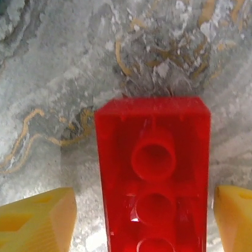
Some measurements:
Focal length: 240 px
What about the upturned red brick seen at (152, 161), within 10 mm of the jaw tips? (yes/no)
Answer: no
